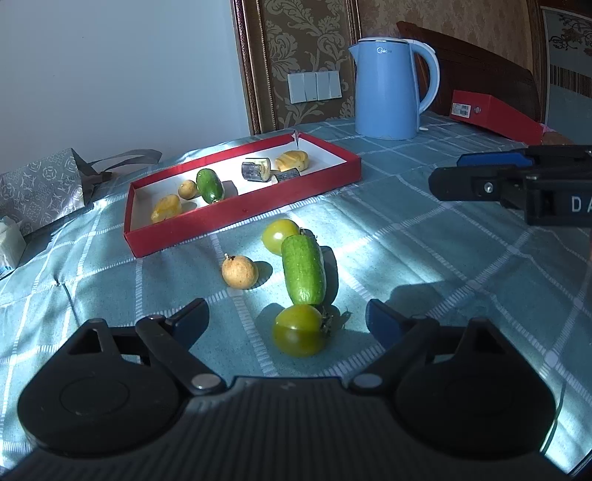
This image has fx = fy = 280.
### Depth to the kettle at 387,80, please.
About 48.6 cm.

### Which one is deeper in the image, the red tray at 244,209 or the worktop at 426,259?
The red tray.

### Which object has the greater depth, the surface at 65,251 or the surface at 209,5?
The surface at 209,5.

### depth of the surface at 180,157
About 57.4 cm.

### Does the surface at 273,193 or the surface at 216,385 sit farther from the camera?
The surface at 273,193.

### Which one's nearer, the surface at 383,140 or the surface at 477,59?
The surface at 383,140.

